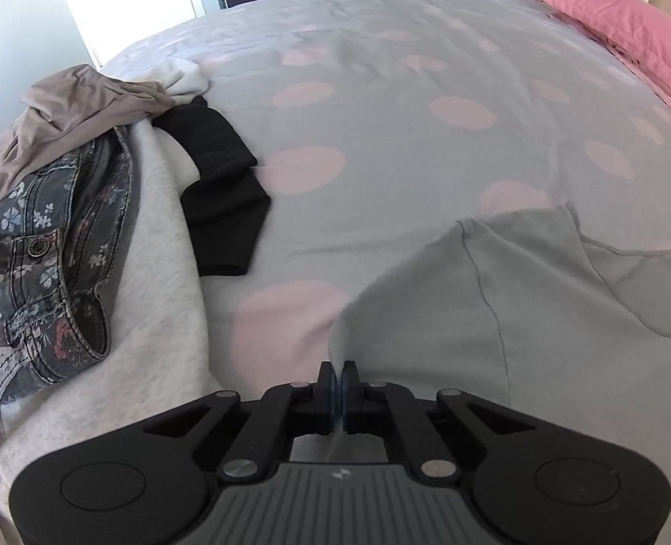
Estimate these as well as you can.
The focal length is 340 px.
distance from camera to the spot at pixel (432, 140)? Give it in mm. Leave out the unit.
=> 270
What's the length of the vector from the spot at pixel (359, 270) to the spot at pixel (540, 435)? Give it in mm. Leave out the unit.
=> 147
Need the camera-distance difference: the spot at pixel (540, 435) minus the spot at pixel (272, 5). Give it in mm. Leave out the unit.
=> -677
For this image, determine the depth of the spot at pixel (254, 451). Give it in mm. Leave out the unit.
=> 64
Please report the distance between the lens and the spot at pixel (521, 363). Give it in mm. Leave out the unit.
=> 153
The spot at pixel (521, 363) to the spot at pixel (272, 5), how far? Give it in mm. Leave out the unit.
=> 1044
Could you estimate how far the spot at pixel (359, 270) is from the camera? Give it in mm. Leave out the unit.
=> 199
